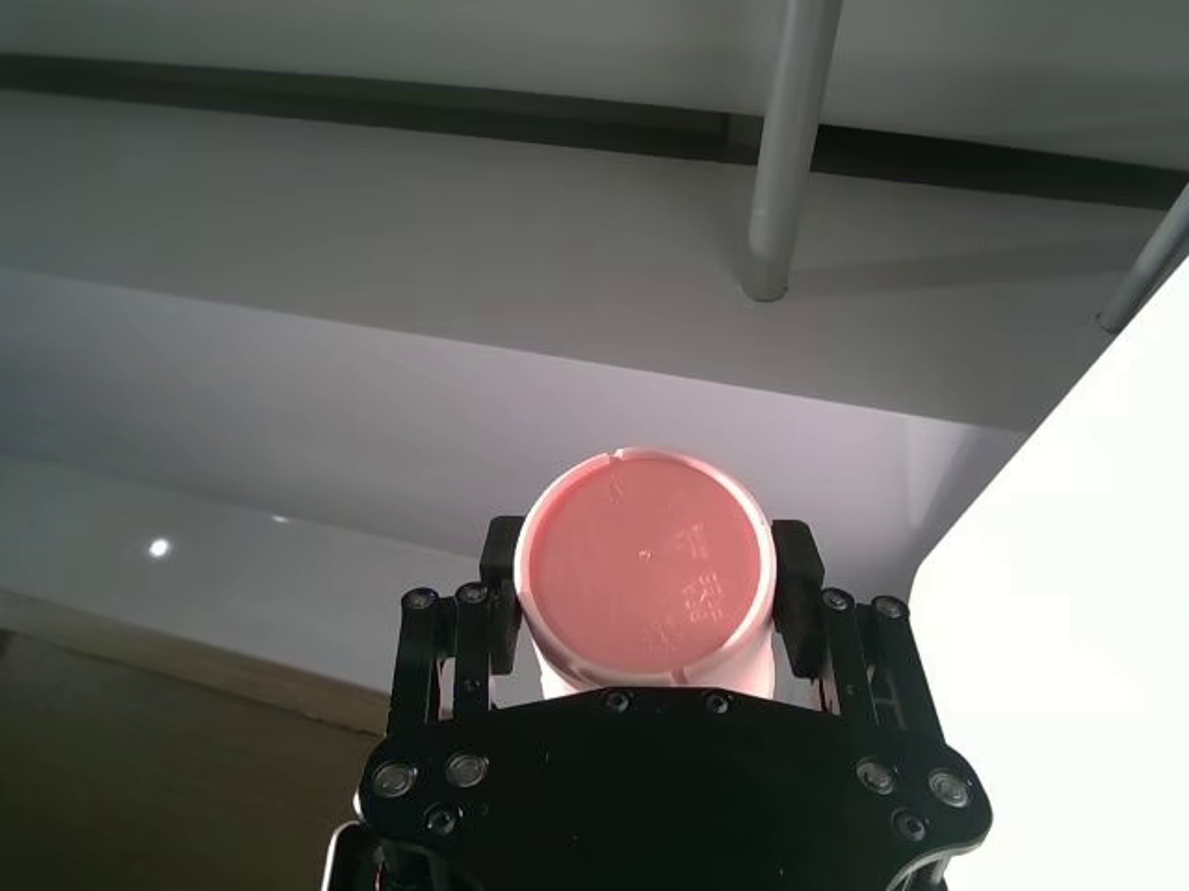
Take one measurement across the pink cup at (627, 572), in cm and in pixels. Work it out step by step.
True span ≈ 5.3 cm
Edge pixels: (515, 572), (773, 572)
Span in pixels = 773 − 515 = 258 px
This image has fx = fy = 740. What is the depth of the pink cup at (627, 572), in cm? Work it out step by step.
Depth = focal length × true span ÷ span in pixels = 740 × 5.3 ÷ 258 = 15.2 cm
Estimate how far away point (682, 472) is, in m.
0.165
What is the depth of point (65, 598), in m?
1.175
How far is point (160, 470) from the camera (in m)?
1.203
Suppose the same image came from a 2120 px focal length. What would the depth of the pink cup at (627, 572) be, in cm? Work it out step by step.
Depth = focal length × true span ÷ span in pixels = 2120 × 5.3 ÷ 258 = 43.6 cm
